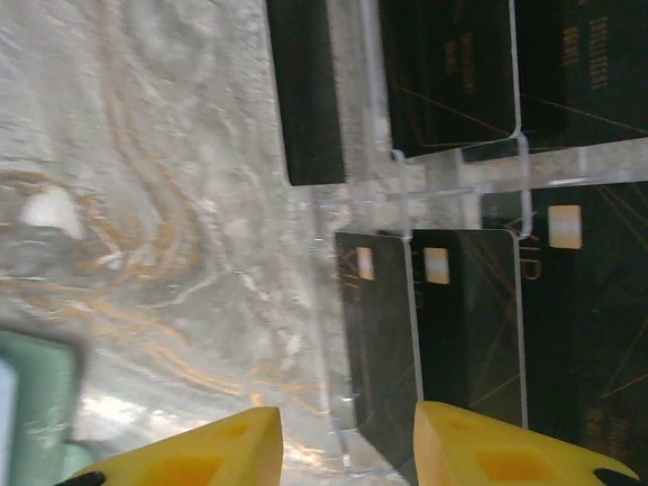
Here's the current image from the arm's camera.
How far do you have to raise or lower the gripper, in its own frame, to point straight at the thin credit card at x=373, y=262, in centimetres? Just 0.9 centimeters up.
Please check if the fingers are aligned to the black VIP card at x=448, y=40 within 3 centimeters. Yes or no? no
In gripper-forward terms, how far away is the thin credit card at x=373, y=262 from the tips, in centimetres? Approx. 6.1 centimeters.
In the direction the fingers point, how far is the black VIP card at x=448, y=40 ahead of the jaws, in centimetres? 6.1 centimeters ahead.
Estimate the left/right move needed to align the gripper with the thin credit card at x=373, y=262. (Unit: centimetres) Should be 0.9 centimeters right.
